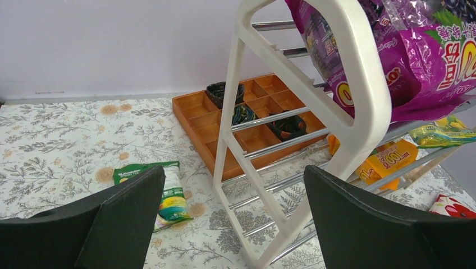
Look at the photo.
[request] How big is the sideways gap from the hand to the magenta candy bag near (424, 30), and which way?
1: left 0.114 meters 2: right 0.114 meters
[reply] 2
